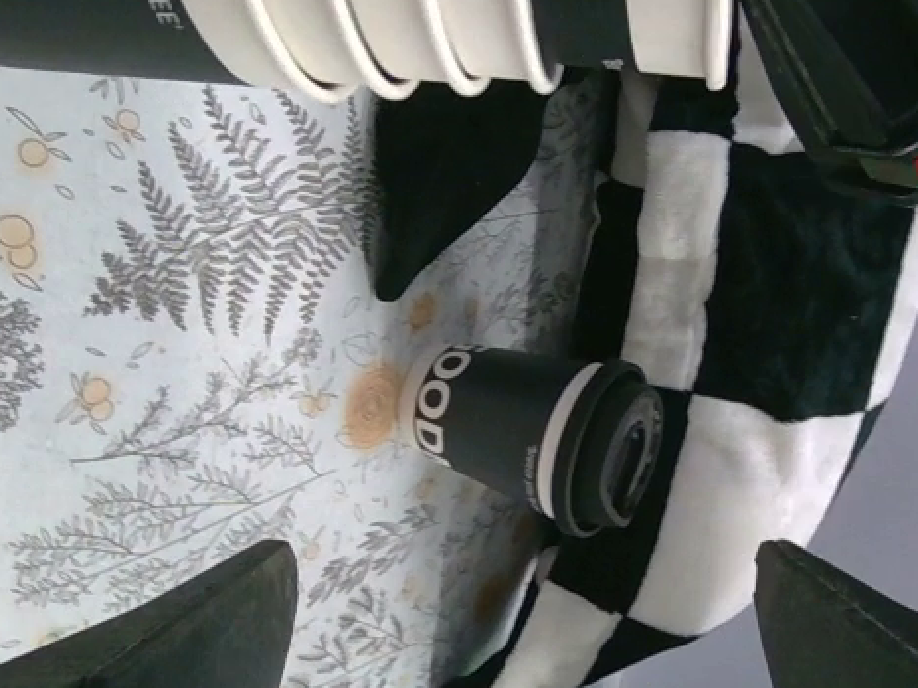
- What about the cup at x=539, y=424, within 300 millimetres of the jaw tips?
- Yes
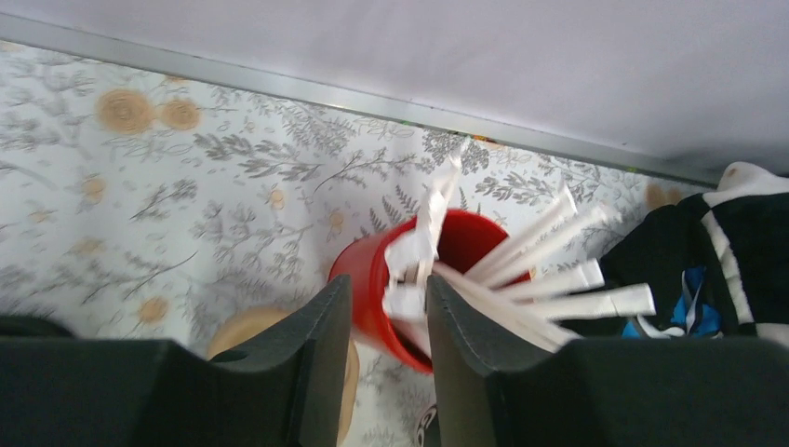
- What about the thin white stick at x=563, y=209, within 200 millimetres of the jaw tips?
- Yes
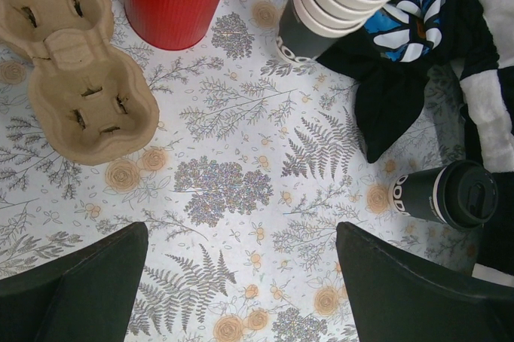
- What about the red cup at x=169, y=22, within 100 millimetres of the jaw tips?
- No
